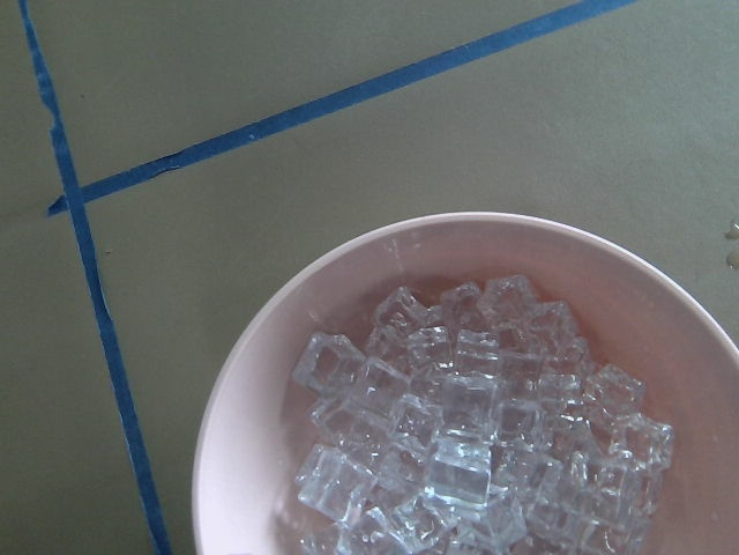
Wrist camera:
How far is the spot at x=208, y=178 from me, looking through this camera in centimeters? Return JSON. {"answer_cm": 31}
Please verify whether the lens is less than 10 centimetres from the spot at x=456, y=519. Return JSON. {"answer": false}
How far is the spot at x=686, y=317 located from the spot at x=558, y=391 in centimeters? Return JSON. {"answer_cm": 7}
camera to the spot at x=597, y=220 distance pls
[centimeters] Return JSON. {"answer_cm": 28}
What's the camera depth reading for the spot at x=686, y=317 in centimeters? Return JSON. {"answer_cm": 18}
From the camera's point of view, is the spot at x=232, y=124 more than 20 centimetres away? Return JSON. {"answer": true}
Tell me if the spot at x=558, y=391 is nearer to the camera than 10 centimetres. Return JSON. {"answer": false}
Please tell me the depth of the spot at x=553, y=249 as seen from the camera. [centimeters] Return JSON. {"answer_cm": 19}
